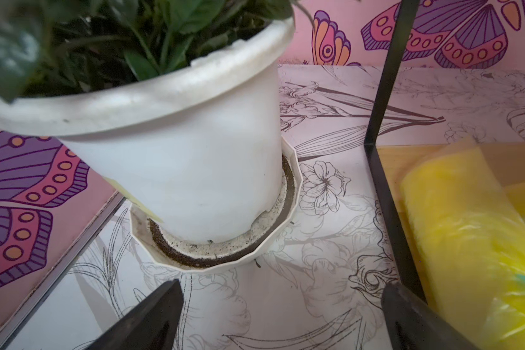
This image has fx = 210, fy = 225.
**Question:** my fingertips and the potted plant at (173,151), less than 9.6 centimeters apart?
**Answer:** Yes.

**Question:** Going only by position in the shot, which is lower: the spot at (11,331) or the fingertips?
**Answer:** The spot at (11,331).

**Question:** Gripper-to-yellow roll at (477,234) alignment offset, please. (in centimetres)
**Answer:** right by 10.5; up by 0.8

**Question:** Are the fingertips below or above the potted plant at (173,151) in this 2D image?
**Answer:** Below.

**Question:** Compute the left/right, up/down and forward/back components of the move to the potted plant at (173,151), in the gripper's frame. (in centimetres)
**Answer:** left by 4.8; up by 5.4; forward by 2.5

